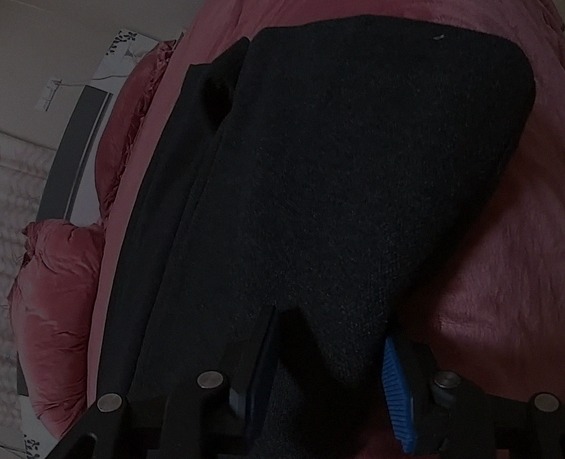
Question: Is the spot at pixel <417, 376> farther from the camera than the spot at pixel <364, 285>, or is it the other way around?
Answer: The spot at pixel <364, 285>

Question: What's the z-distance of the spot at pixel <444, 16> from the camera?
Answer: 13.5 cm

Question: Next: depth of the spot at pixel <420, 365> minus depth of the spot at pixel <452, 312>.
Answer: -2.4 cm

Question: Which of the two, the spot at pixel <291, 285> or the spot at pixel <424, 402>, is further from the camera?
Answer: The spot at pixel <291, 285>

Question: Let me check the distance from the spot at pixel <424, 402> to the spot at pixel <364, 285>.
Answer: 5.4 cm

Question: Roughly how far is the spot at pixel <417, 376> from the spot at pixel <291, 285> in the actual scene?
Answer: 7.2 cm

